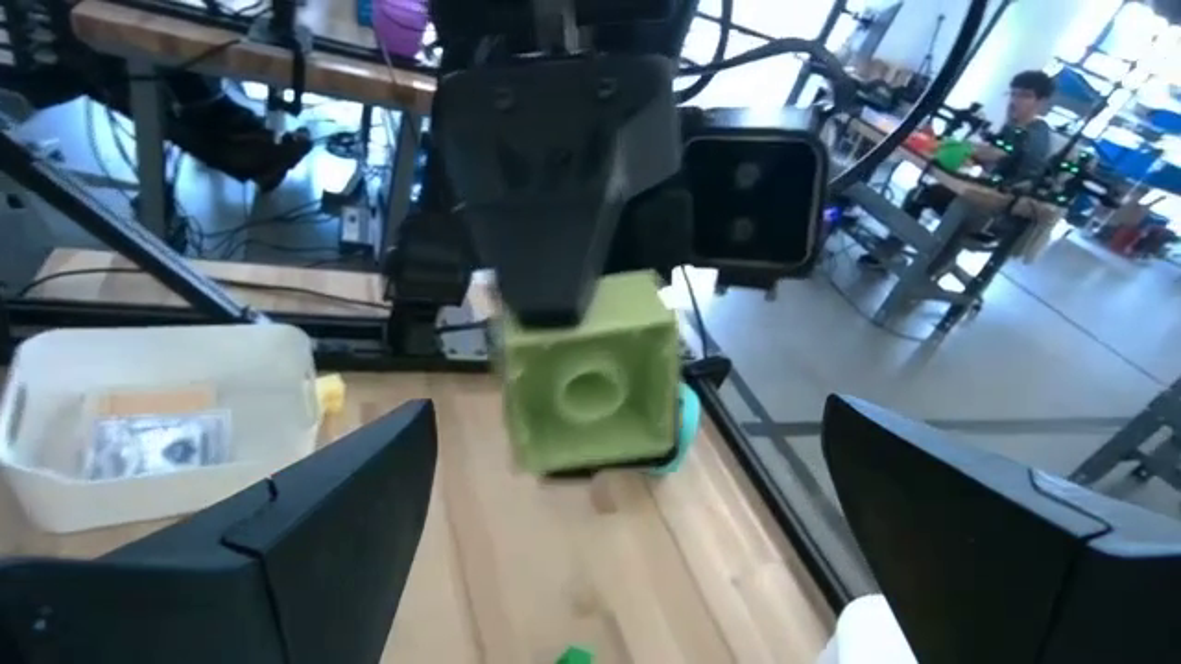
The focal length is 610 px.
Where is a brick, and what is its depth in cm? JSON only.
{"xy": [591, 386], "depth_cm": 11.2}
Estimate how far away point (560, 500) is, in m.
0.589
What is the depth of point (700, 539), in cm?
60.4
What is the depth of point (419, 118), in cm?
156.4
